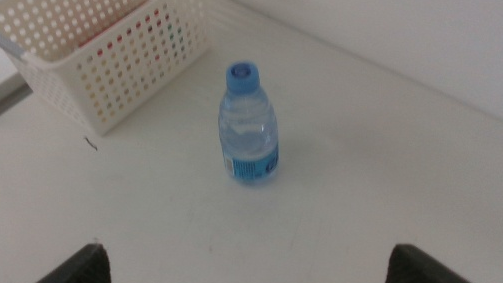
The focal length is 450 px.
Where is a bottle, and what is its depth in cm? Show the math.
Location: (248, 132)
Edge pixels: (219, 123), (276, 120)
Size in pixels = sqrt((276 - 219)^2 + (123 - 120)^2) = 57 px
Real size: about 6.0 cm
Distance = focal length * real size / size in pixels = 450 * 6.0 / 57 = 47.4 cm
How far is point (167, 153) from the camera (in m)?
0.574
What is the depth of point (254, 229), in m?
0.498
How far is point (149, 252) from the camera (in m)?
0.493
